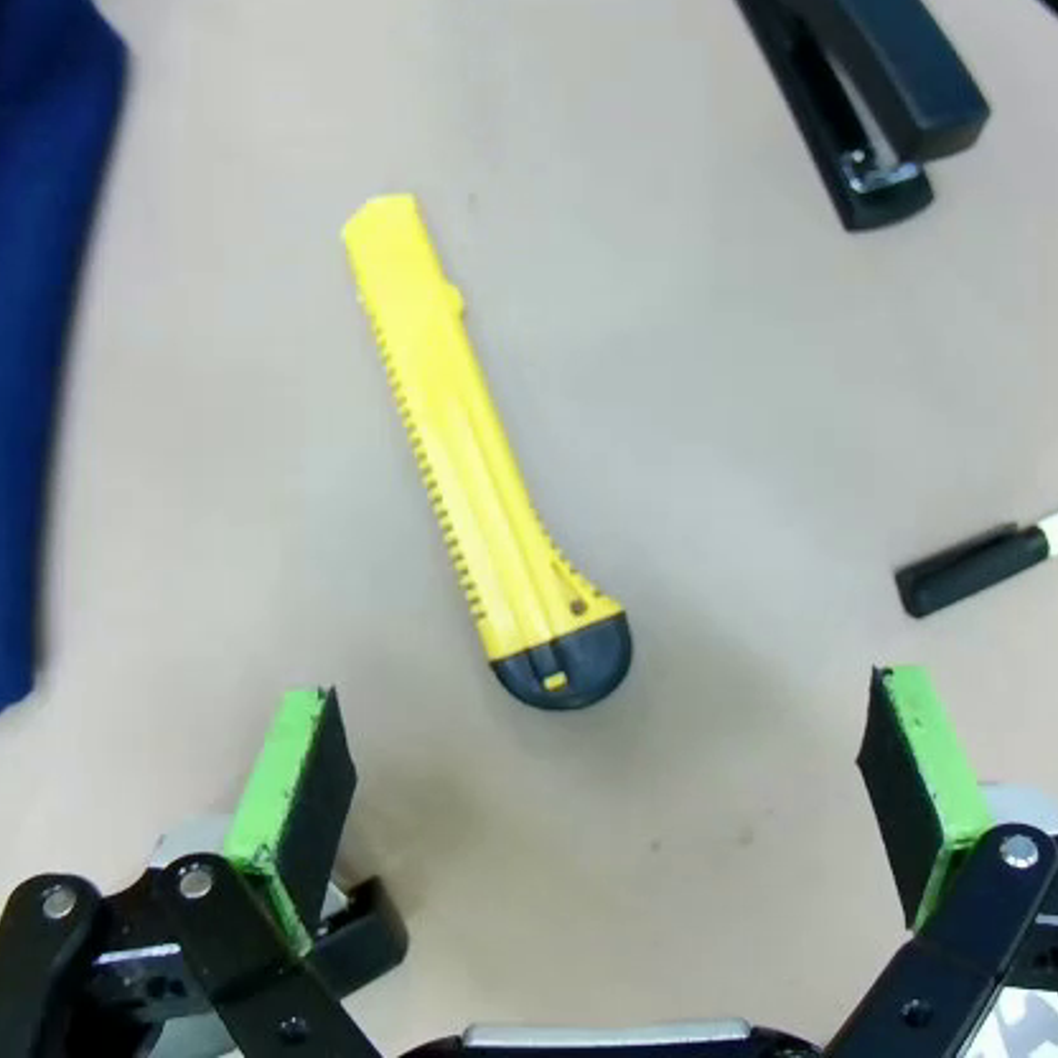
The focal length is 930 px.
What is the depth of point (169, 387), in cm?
23.7
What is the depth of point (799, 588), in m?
0.250
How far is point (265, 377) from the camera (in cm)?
24.0
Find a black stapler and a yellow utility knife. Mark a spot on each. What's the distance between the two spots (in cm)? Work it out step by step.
Black stapler: at (886, 103), depth ~ 22.7 cm
Yellow utility knife: at (558, 644), depth ~ 22.6 cm
Gap across the image ~ 16.8 cm
Depth gap = 22.7 - 22.6 = 0.1 cm
Total distance = sqrt(gap across the image**2 + depth gap**2) = sqrt(16.8**2 + 0.1**2) = 16.8 cm
